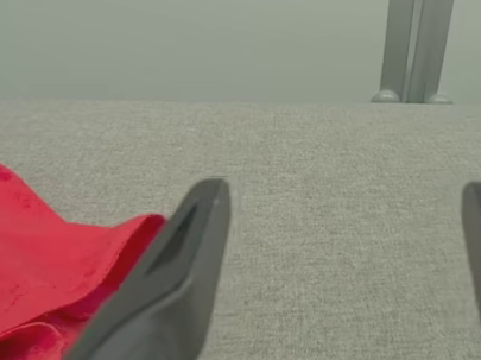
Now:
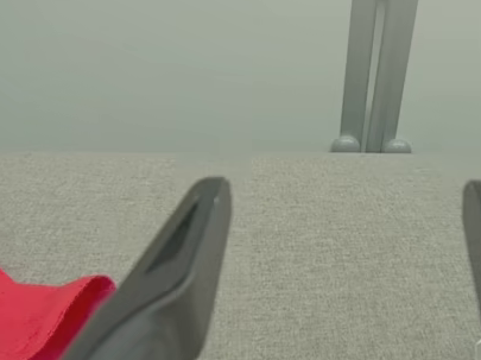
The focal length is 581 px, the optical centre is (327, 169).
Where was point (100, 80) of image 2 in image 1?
[138, 32]
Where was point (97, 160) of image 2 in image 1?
[142, 108]
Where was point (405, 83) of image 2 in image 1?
[449, 35]
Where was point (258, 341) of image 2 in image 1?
[314, 285]
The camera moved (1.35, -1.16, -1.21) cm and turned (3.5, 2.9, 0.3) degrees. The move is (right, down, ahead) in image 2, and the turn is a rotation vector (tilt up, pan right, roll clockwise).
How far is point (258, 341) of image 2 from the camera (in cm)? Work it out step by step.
In image 1: (314, 285)
Lens distortion: small
Corrected for the turn = (314, 285) rotated by (-3.5, -2.9, -0.3) degrees = (285, 323)
Shift in x = 285 − 258 = 27 px
Pixels from centre = 285 − 327 = -42 px
Depth = (focal length × move right − pixels from centre × move ahead) / shift = (581 × 1.35 − (-42) × (-1.21)) / 27 = (784.35 − 50.82) / 27 = 733.53 / 27 = 27.2 cm
